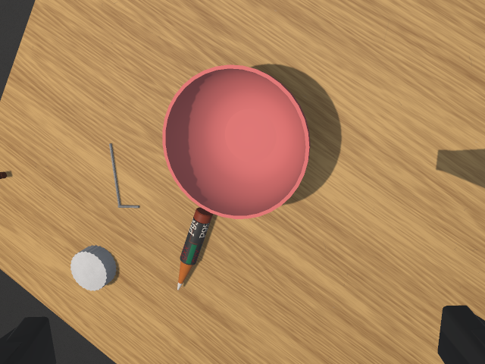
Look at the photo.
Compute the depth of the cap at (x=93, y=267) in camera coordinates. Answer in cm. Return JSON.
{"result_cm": 50.5}
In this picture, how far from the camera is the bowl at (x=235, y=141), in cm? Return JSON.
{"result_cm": 42.9}
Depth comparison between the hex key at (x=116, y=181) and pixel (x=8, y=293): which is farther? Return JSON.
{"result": "pixel (x=8, y=293)"}
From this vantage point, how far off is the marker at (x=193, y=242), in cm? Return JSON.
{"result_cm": 45.6}
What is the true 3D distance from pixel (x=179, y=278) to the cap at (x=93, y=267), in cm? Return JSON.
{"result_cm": 10.4}
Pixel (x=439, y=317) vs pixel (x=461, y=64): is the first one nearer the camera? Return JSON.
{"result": false}
